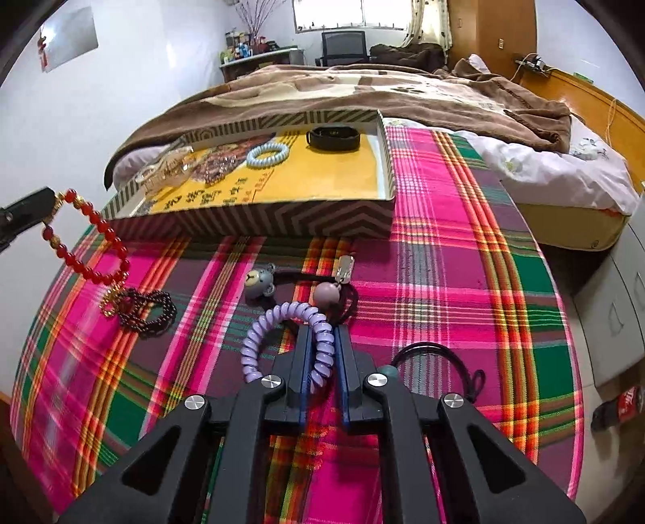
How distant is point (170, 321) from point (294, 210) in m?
0.12

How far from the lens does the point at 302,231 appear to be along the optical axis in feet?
0.59

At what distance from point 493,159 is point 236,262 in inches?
21.01

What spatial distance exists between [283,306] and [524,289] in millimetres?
166

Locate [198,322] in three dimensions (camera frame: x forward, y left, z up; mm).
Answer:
(148, 81, -34)

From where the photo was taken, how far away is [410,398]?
0.225ft

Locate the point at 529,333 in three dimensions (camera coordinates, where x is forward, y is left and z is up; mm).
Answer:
(113, -134, -41)

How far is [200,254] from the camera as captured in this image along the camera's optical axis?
188 millimetres

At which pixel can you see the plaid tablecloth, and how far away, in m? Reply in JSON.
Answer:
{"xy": [444, 282], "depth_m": 0.147}

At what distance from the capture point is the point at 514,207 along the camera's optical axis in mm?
189

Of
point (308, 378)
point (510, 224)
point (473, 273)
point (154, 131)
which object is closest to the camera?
point (308, 378)

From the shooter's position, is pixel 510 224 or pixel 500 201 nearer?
pixel 510 224

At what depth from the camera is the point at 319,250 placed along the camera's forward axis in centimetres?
17.6

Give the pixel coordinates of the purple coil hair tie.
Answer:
[282,343]

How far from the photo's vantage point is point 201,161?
30.9 centimetres

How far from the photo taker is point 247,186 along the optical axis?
23.8 centimetres

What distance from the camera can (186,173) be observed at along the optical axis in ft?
0.90

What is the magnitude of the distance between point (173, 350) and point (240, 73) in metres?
2.73

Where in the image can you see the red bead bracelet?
(87,238)

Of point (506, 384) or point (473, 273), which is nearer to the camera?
point (506, 384)
